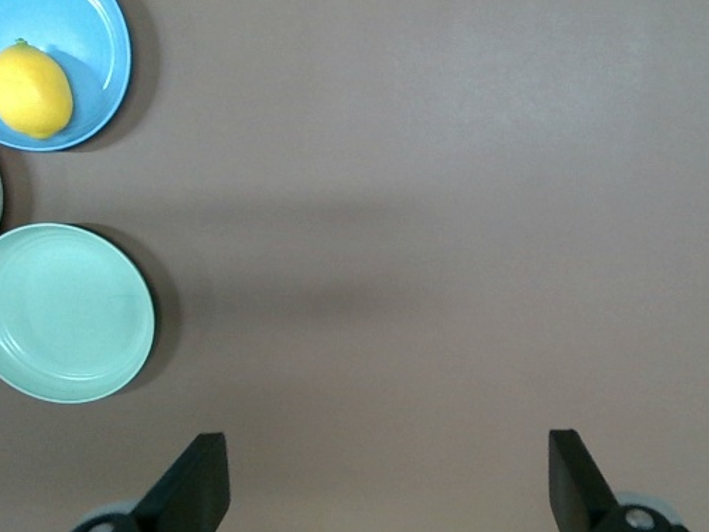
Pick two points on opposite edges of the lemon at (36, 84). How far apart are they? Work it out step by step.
True size ≈ 7.0 cm
Opposite edges: (2, 119), (57, 64)
Size in pixels = √((57 − 2)² + (119 − 64)²) = 78 px
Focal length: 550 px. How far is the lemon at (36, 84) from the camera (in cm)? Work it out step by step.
Depth = focal length × true size / size in pixels = 550 × 7.0 / 78 = 49.4 cm
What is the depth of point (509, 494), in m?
0.630
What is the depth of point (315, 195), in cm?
57.1
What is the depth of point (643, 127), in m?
0.558
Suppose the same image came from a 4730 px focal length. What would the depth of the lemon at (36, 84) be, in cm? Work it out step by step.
Depth = focal length × true size / size in pixels = 4730 × 7.0 / 78 = 424.5 cm
